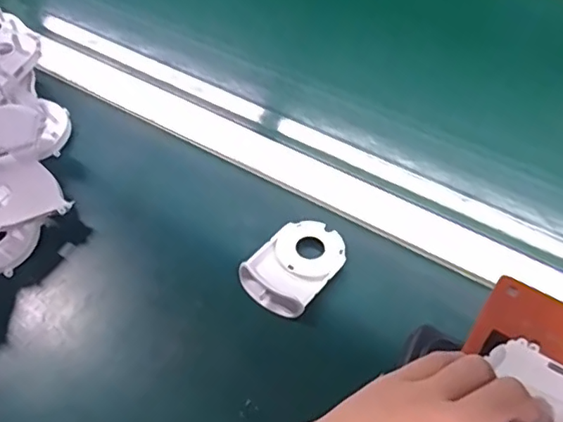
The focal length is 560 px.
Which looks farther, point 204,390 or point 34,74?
point 34,74

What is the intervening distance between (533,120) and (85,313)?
1.444 ft

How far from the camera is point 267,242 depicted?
1.471ft

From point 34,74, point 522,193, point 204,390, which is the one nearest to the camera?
point 204,390

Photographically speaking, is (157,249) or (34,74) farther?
(34,74)

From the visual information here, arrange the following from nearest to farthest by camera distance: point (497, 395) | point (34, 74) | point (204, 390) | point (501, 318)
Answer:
point (497, 395), point (501, 318), point (204, 390), point (34, 74)

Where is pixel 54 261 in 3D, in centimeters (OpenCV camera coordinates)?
(-18.6, 4.1, 46.0)

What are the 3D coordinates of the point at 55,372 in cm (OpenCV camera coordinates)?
(-16.0, 11.4, 39.8)

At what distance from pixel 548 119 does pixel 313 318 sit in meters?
0.316

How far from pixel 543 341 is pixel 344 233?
0.171 metres

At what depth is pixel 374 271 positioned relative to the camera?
1.419ft

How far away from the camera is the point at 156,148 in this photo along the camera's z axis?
20.75 inches

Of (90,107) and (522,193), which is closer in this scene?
(522,193)

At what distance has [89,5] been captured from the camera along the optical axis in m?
1.018

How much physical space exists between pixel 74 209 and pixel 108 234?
3.5cm

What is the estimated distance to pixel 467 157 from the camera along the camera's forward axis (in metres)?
0.511

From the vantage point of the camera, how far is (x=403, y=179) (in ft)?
1.599

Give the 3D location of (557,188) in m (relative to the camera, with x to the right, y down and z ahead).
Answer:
(0.238, -0.019, 0.485)

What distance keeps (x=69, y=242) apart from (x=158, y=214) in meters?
0.076

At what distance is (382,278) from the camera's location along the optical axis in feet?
1.411

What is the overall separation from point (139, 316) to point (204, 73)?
10.77 inches

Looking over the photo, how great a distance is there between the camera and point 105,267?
45.1 centimetres

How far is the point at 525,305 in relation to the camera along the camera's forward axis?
1.109ft
